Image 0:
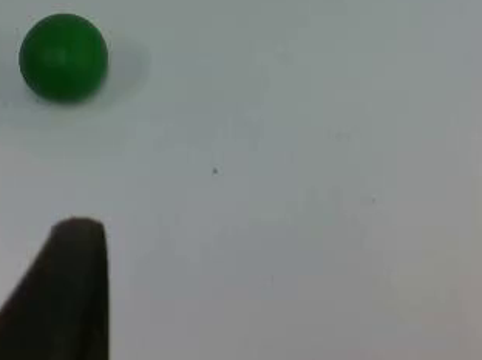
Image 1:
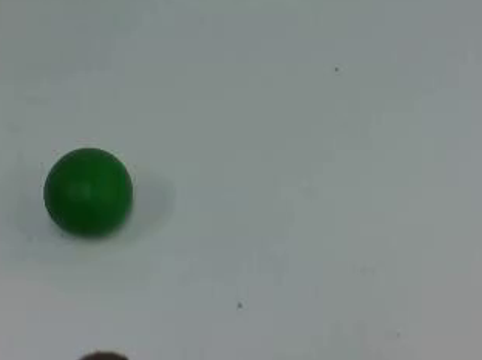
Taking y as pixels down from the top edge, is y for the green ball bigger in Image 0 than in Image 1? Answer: No
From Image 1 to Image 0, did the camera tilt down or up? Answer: Down
